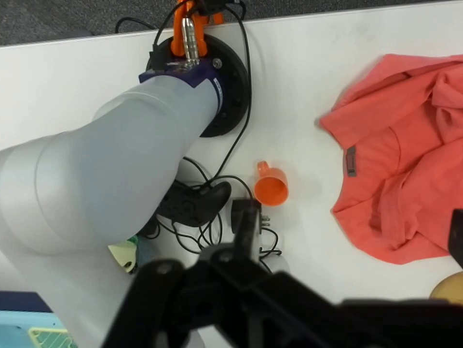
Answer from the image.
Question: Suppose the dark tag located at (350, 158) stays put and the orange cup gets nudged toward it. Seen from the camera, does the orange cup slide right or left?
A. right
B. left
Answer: A.

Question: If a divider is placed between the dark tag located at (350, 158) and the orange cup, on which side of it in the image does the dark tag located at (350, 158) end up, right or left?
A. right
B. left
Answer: A.

